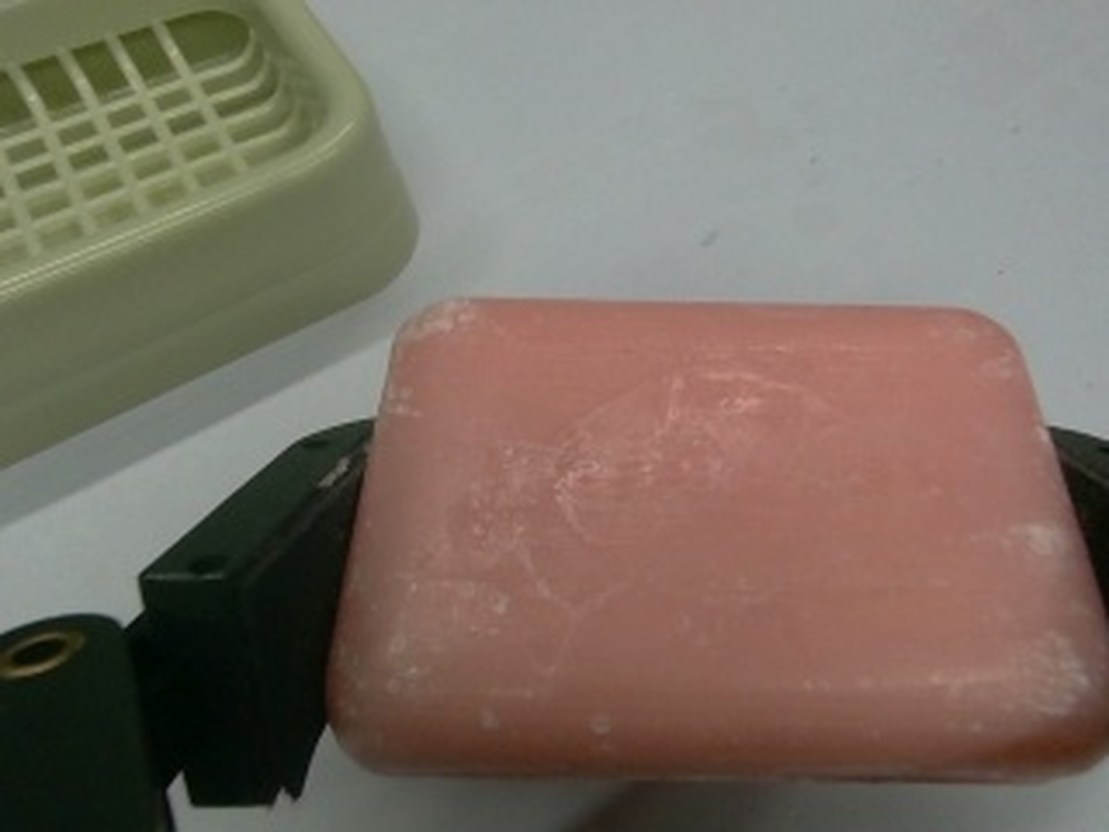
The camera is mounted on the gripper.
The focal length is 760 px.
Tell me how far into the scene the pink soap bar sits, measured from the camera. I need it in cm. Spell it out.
Seven centimetres.
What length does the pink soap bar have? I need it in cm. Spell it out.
Seven centimetres.
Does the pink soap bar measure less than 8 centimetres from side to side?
Yes.
